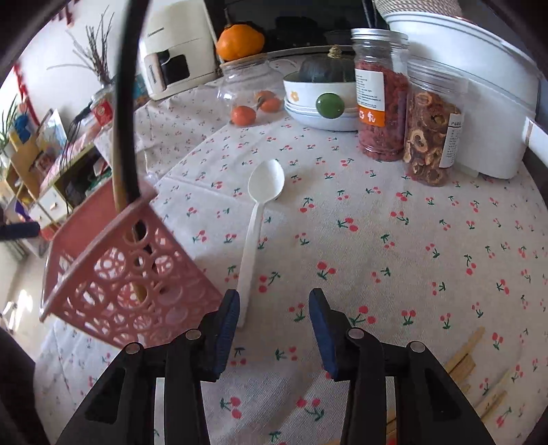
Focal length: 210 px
Operator: At what distance from the camera does point (262, 150) appear, in millimetres?
Robot: Point (262, 150) sits about 231 millimetres away.
Operator: Work out how far point (456, 228) is from the camera's viewpoint. Measure in millimetres.
Robot: Depth: 115 millimetres.
Operator: depth of point (167, 202)
Measure in millimetres.
Robot: Close to 210 millimetres.
Operator: Pick the farther one: point (406, 179) or point (394, 234).
Robot: Point (406, 179) is further away.
Operator: Along the camera's viewing axis, how much farther is point (172, 220) than point (335, 211), in millimetres?
Robot: Approximately 37 millimetres.
Operator: How much distance lies between point (172, 220) and point (456, 228), point to point, in millimetres?
Robot: approx 246 millimetres
